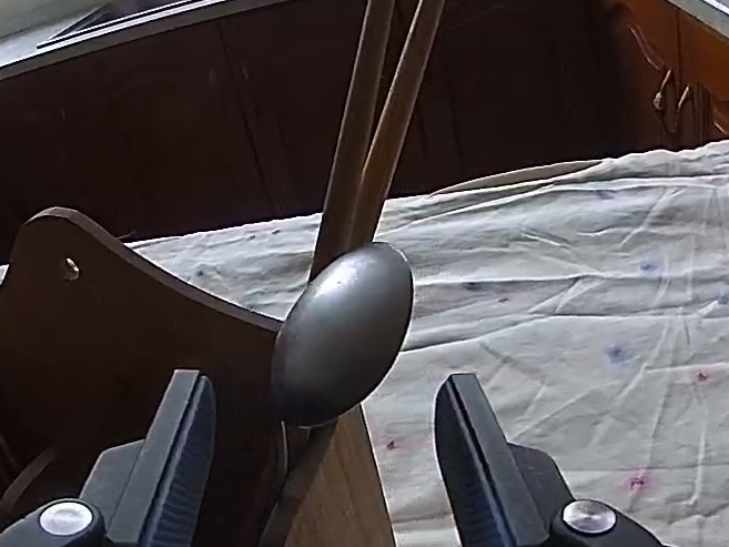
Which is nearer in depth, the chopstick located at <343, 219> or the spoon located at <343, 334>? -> the spoon
